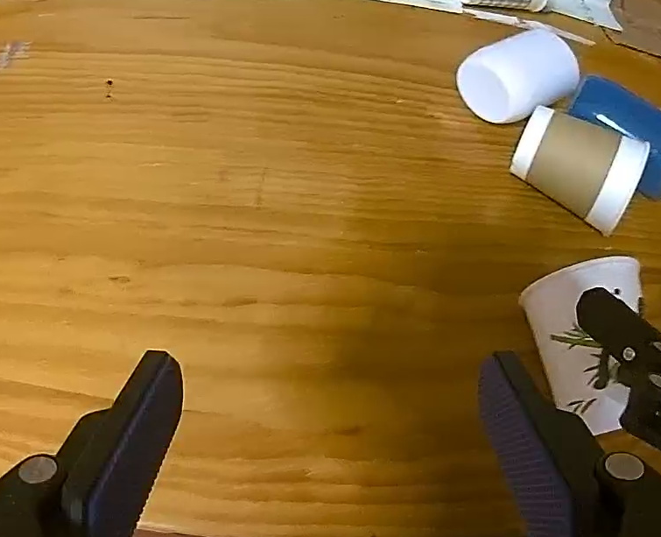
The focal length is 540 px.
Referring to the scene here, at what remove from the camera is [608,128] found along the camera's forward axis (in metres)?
0.348

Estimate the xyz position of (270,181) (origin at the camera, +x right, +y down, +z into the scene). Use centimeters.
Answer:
(-3.8, -5.4, 33.5)

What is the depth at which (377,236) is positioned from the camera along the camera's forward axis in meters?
0.323

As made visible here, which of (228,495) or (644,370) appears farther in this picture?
(228,495)

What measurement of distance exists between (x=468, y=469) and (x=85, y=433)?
21.6 cm

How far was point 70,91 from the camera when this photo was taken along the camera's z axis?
355 mm

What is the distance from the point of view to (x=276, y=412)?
0.260 meters

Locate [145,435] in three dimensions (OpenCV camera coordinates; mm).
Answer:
(-35, 33, 96)

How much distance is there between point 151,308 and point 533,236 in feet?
0.797

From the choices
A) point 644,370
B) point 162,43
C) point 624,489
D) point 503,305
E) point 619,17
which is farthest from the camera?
point 619,17

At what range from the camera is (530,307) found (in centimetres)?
27.6

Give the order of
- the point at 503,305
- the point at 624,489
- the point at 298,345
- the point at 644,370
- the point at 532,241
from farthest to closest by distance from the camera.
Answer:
the point at 532,241
the point at 503,305
the point at 298,345
the point at 644,370
the point at 624,489

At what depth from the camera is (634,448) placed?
0.269 meters

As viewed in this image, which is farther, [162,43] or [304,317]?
[162,43]

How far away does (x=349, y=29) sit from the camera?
0.435 metres

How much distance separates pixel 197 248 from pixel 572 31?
461 millimetres

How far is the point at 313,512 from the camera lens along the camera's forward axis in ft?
0.778

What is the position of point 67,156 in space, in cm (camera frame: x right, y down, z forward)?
(-17.6, -7.2, 32.4)

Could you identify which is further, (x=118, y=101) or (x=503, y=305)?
(x=118, y=101)

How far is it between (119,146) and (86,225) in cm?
6.6

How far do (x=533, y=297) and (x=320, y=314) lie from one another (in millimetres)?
115

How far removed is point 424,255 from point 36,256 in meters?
0.232

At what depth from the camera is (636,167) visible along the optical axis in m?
0.296
